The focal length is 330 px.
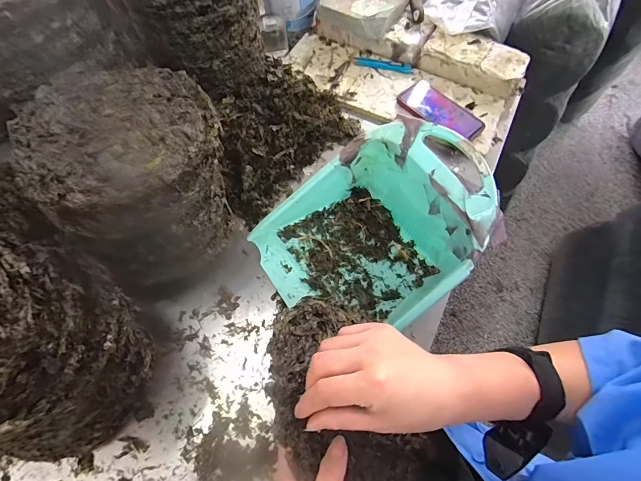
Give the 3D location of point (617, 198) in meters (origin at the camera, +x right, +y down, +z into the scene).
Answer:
(1.462, -0.207, 1.642)

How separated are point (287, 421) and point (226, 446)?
0.208 meters

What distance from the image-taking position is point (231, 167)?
1.888 feet

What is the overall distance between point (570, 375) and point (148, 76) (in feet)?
1.822

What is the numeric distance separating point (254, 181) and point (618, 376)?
0.517 m

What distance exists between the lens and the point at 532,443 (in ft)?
0.923

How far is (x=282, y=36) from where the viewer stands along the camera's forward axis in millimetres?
715

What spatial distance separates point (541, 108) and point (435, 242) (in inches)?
30.02

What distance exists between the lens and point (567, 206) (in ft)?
5.259

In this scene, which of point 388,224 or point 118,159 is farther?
point 388,224

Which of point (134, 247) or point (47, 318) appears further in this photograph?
point (134, 247)

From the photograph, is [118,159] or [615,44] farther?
[615,44]

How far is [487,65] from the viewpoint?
690 millimetres

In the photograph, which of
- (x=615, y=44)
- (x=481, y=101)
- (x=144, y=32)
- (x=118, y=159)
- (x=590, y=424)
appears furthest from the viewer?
(x=615, y=44)

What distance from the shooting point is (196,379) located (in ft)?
1.491

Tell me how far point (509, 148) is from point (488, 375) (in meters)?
1.072

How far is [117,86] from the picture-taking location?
15.26 inches

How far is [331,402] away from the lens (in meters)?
0.249

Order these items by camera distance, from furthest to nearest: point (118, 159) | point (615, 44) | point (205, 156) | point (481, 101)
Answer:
point (615, 44) → point (481, 101) → point (205, 156) → point (118, 159)

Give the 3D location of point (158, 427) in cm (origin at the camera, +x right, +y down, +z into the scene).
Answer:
(-20.9, 24.2, 43.0)

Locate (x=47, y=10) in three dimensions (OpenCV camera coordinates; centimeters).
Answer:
(-32.8, -27.7, 40.1)

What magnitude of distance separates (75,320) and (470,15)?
88.7 cm

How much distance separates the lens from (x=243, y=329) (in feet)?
1.595
